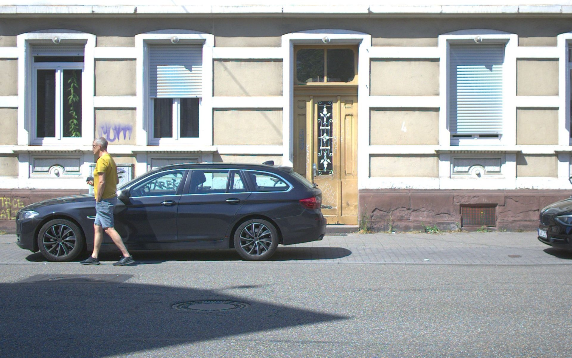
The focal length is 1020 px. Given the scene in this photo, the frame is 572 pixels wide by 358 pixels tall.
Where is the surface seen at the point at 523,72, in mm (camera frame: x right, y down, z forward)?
(4717, -2000, 20085)

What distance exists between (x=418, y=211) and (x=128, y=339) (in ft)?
40.3

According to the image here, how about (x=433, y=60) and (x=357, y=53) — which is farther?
(x=357, y=53)

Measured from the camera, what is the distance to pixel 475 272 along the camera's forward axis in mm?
14140

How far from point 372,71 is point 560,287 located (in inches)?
359

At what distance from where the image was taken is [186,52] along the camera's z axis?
20.5 m

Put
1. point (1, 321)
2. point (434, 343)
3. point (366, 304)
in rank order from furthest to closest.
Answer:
point (366, 304)
point (1, 321)
point (434, 343)

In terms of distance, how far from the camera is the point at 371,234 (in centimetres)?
1975

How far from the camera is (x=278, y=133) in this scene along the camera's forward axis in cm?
2026

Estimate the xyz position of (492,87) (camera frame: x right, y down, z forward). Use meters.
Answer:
(4.16, -1.74, 20.33)

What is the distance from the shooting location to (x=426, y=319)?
935 cm

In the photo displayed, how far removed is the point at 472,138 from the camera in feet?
66.9

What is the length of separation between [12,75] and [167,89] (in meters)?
3.08

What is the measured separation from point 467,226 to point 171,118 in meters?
6.33

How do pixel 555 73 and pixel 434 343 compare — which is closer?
pixel 434 343

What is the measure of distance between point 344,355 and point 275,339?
807 millimetres

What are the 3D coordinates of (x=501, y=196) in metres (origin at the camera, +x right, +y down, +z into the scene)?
(4.28, 0.40, 20.06)

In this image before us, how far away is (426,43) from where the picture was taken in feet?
66.2

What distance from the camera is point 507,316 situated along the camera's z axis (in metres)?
9.59

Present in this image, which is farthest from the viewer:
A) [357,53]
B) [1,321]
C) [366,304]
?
[357,53]

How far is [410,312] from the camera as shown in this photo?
387 inches

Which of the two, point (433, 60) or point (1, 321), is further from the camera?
point (433, 60)

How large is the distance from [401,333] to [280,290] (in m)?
2.88
